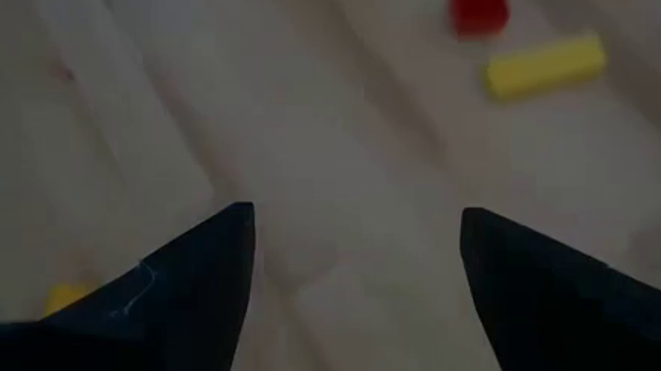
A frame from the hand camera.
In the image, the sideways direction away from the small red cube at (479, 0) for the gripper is left.
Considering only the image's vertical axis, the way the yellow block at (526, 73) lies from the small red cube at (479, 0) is down.
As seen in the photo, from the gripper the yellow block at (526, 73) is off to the right.
